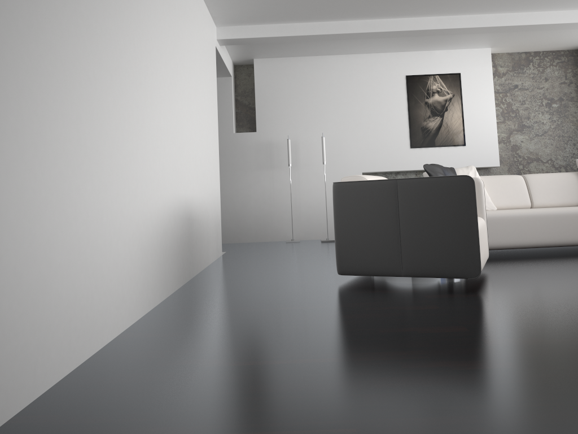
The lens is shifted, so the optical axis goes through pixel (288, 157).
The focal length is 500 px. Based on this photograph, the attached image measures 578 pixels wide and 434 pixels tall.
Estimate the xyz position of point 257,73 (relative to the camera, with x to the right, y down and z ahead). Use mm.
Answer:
(-439, -1156, 6838)

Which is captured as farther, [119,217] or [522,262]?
[522,262]

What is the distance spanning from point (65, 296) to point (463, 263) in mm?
2185

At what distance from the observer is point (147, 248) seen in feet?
8.70

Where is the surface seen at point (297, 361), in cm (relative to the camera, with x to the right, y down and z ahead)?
(3, 71, 173)

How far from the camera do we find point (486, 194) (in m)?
4.74

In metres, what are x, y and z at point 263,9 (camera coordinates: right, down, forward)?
(-0.26, -1.51, 5.10)

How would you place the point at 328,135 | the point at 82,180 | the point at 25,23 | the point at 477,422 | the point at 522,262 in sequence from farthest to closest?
the point at 328,135
the point at 522,262
the point at 82,180
the point at 25,23
the point at 477,422

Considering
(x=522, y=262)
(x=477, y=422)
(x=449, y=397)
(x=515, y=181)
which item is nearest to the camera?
(x=477, y=422)

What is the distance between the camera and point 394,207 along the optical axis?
313 centimetres

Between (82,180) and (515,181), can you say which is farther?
(515,181)

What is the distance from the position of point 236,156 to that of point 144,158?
4068mm

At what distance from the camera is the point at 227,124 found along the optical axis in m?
6.79

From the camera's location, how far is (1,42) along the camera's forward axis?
140 cm

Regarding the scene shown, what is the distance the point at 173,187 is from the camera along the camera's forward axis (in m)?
3.29

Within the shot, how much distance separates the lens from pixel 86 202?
1.91 m

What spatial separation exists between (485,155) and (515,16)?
6.42ft

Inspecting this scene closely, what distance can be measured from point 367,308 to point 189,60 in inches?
96.5

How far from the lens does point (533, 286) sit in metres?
2.86

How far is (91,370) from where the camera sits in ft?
5.65

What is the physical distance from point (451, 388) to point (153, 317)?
1.56 meters

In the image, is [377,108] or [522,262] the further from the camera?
[377,108]

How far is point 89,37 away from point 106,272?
970mm
